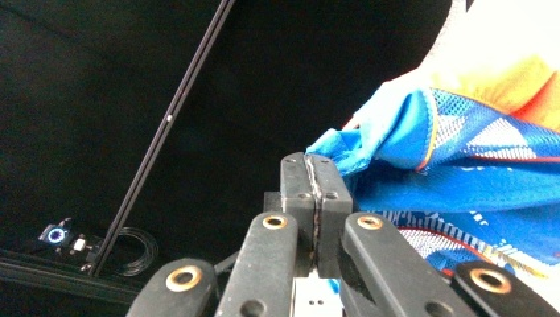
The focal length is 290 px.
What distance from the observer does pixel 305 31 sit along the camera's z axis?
3.757 feet

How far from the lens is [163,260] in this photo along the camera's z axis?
1351 mm

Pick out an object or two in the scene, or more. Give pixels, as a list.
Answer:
- blue garment (424, 173)

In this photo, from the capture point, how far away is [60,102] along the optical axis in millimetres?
1009

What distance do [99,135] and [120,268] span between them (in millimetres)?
638

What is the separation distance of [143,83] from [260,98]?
1.469ft

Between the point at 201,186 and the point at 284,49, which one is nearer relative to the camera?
the point at 284,49

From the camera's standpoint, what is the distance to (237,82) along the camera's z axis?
114.6 centimetres

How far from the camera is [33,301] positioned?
113.0cm

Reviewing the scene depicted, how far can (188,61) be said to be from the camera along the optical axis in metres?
1.06

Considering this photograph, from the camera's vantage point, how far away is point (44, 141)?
103.8cm

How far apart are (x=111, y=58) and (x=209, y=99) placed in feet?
1.19

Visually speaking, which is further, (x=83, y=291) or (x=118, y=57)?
(x=83, y=291)

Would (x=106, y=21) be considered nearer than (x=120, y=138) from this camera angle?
Yes

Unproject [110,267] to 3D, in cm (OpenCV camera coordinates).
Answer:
(-76.2, 49.3, 128.4)

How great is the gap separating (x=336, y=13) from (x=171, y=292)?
1279mm

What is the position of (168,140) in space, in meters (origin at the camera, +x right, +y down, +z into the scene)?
(-0.448, -0.071, 1.157)

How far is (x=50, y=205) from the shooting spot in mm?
1120
